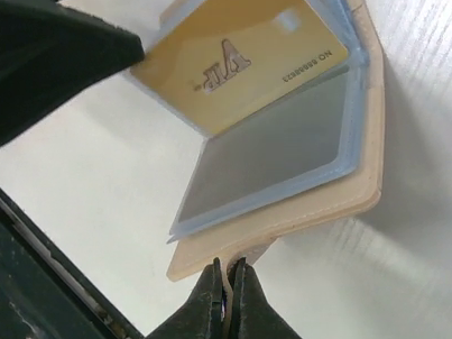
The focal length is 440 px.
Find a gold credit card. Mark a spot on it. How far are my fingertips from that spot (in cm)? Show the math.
Where the fingertips would meet: pixel (232, 275), depth ≈ 14.9 cm
Gold credit card: pixel (254, 40), depth ≈ 18.1 cm
Ahead = object depth - fingertip depth = 18.1 - 14.9 = 3.2 cm
Right of the fingertips ≈ 0.7 cm
Down from the fingertips ≈ -9.2 cm
Total distance = √(ahead² + right² + down²) = √(3.2² + 0.7² + (-9.2)²) = 9.8 cm
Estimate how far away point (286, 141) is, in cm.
17.0
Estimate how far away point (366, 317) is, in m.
0.200
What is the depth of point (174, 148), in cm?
25.4
